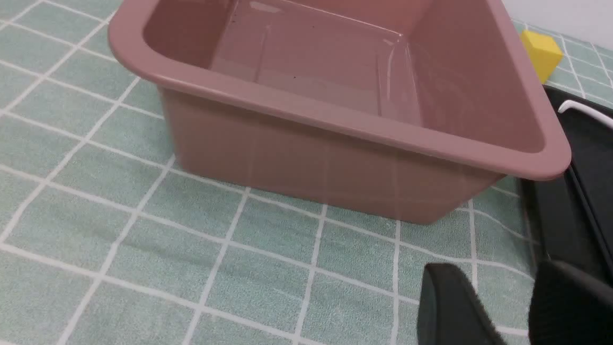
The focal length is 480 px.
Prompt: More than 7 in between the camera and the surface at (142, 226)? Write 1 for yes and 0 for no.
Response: 1

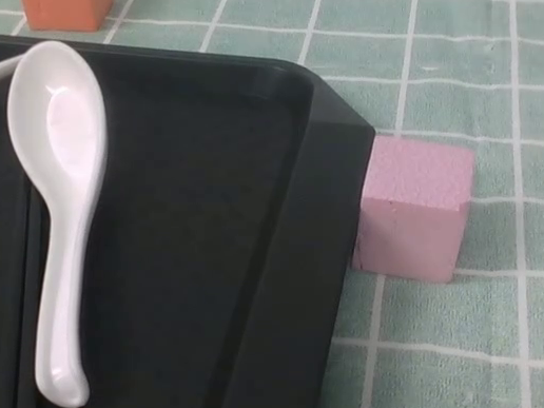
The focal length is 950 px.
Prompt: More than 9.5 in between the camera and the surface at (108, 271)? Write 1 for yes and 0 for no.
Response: 1

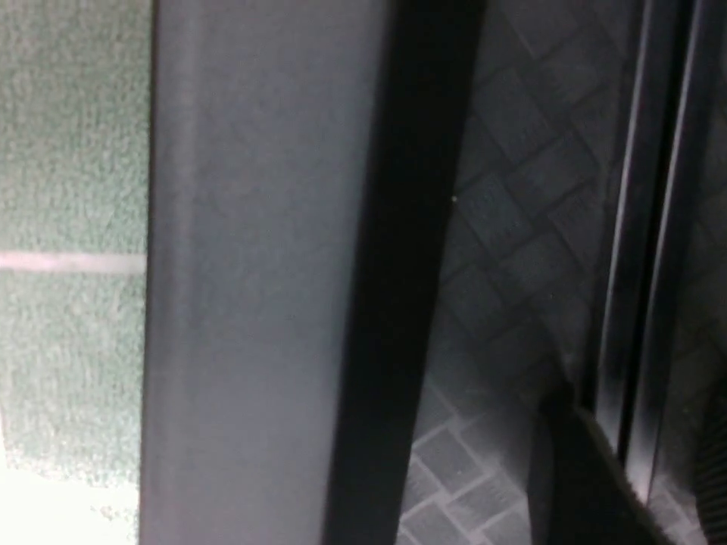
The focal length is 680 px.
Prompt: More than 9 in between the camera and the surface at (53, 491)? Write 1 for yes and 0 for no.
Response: 0

